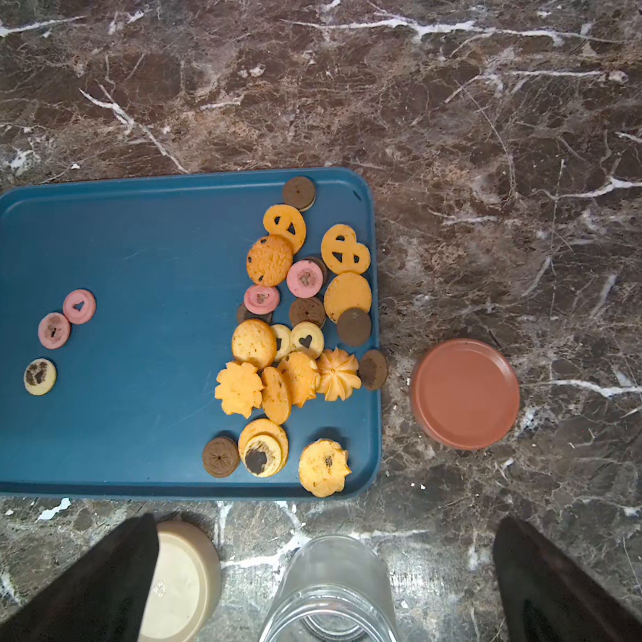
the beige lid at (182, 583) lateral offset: Left by 11.0 centimeters
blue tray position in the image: (148, 444)
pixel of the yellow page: Not in view
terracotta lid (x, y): (464, 394)
